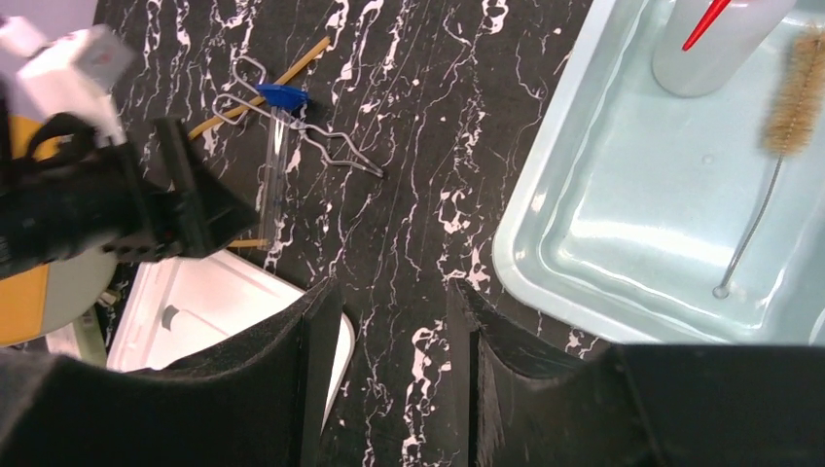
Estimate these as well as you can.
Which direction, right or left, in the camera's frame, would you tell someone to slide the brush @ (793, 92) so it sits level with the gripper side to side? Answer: Left.
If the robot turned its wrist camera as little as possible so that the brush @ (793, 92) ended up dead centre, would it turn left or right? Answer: Right.
